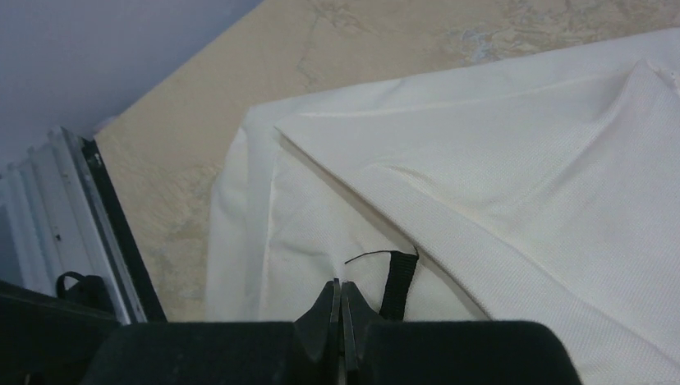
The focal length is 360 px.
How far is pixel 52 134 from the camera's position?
1.359 ft

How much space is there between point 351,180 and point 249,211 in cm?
8.4

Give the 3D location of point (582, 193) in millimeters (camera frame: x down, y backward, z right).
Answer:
(1, -201, 140)

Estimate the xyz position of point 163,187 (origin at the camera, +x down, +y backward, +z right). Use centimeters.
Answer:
(-0.5, -35.6, -17.5)

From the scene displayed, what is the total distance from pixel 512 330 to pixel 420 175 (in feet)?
0.66

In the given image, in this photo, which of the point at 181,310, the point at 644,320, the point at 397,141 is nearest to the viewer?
the point at 644,320

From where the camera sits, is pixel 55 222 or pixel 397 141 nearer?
pixel 397 141

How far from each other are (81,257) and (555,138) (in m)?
0.42

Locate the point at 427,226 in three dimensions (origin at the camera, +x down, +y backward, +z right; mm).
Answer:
(20, -213, 53)

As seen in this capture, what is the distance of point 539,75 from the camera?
245 mm

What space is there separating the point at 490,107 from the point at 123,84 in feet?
1.30

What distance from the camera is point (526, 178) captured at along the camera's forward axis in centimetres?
21.1

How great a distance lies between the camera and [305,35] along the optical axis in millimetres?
367

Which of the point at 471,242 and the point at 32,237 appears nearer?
the point at 471,242

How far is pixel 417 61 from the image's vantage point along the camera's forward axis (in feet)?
1.05

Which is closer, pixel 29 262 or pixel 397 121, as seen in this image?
pixel 397 121

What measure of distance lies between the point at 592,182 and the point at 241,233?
232 mm

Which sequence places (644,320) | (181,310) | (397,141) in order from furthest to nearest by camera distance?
(181,310) → (397,141) → (644,320)

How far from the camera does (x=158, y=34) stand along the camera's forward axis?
1.280 feet

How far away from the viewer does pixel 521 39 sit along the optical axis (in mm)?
298

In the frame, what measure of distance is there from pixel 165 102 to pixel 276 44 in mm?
139

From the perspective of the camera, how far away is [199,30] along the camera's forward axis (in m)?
0.41

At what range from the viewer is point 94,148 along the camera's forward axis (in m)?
0.41
